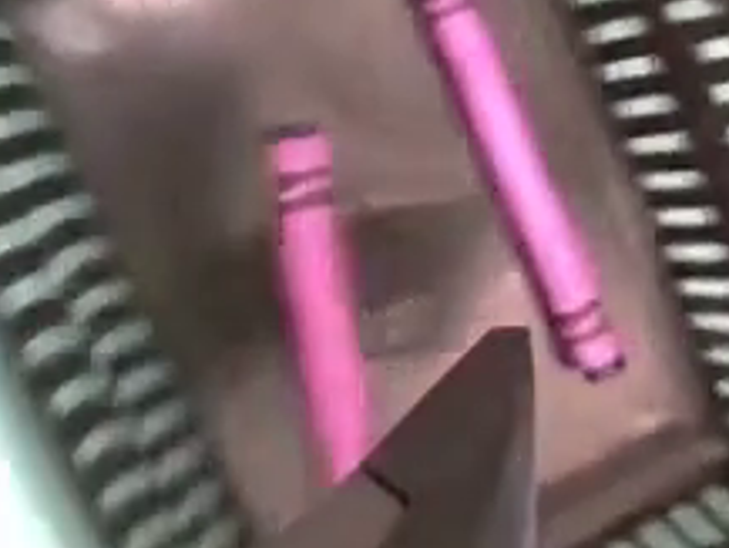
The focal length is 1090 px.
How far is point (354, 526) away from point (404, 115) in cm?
12.4

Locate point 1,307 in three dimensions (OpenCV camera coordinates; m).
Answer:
(-0.042, 0.004, 0.137)

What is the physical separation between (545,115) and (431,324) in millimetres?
41

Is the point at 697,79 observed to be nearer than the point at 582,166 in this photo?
Yes

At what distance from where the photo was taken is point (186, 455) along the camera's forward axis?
0.582ft

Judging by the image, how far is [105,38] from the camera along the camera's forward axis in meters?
0.177

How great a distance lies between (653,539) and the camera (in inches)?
7.19

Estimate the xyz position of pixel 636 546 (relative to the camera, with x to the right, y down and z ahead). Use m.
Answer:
(0.046, 0.046, 0.183)

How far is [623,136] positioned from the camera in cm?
18.4

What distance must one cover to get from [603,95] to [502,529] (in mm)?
125

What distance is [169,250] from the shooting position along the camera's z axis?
7.13 inches

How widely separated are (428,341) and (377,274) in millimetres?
15

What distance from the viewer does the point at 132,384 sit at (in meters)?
0.172

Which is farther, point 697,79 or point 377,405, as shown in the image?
point 377,405

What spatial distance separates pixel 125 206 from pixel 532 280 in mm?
67

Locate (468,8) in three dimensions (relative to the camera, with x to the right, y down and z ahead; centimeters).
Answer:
(1.8, -4.5, 18.2)

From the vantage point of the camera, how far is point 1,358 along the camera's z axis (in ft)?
0.444

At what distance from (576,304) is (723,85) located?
1.82 inches

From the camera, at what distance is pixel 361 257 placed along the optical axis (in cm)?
18.6

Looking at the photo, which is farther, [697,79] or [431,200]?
[431,200]

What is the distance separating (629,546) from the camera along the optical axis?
0.600 feet
